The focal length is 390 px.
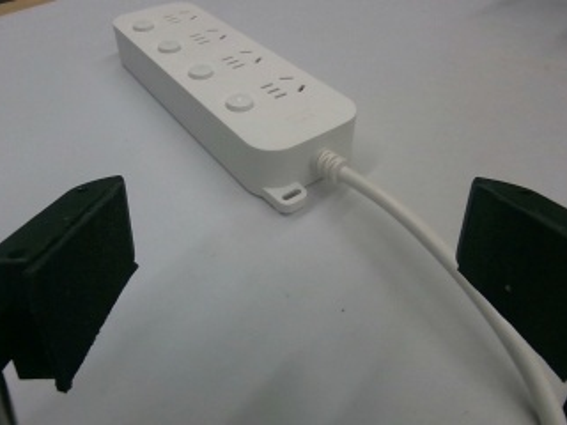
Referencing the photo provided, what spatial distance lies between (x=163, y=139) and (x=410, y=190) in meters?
0.148

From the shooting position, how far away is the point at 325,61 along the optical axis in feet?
1.018

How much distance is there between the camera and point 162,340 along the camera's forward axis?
0.147 metres

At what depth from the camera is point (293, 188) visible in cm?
19.5

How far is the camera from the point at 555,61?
313mm

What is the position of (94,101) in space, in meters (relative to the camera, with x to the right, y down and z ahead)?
(-0.133, -0.078, 0.264)

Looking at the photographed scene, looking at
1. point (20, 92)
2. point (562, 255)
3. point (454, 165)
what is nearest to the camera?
point (562, 255)

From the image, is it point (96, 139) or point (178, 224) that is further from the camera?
point (96, 139)

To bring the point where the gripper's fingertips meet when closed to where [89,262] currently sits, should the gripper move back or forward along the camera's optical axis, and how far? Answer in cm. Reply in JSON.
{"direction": "back", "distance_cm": 3.4}

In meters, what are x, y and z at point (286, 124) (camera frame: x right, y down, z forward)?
(0.001, -0.044, 0.195)

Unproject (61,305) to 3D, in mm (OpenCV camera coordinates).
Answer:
(-41, 17, 69)

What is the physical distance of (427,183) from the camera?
0.697 feet

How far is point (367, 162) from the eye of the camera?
22.4 centimetres

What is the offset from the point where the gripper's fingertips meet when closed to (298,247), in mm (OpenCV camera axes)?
(2, 14, 69)

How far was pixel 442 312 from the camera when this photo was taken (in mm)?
158

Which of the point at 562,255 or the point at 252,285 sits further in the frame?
the point at 252,285

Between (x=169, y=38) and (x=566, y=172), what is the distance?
261mm

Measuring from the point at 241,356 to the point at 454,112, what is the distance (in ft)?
0.696

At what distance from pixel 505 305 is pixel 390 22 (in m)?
0.352

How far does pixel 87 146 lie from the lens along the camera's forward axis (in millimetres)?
230

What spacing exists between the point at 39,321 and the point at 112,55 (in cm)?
31.0

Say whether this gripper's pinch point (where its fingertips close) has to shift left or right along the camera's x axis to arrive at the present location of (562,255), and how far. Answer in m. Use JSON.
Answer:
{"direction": "right", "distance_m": 0.045}

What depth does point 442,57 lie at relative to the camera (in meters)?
0.317

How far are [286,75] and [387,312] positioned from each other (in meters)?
0.149

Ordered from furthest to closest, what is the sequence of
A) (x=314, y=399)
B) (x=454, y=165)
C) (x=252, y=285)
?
1. (x=454, y=165)
2. (x=252, y=285)
3. (x=314, y=399)

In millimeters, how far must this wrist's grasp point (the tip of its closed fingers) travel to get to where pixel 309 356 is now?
62
